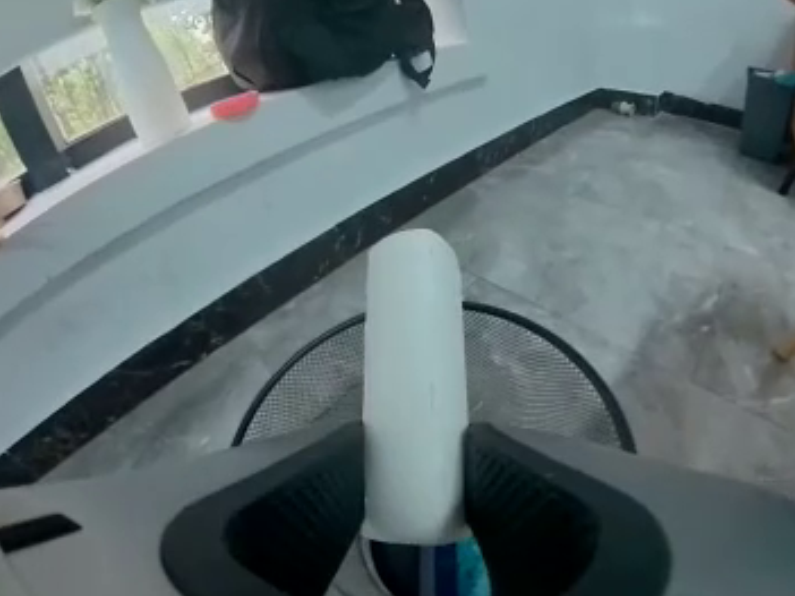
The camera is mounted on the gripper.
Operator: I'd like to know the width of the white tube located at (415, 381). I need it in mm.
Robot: 34 millimeters
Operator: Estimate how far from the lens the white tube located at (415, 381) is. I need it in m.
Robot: 0.109 meters
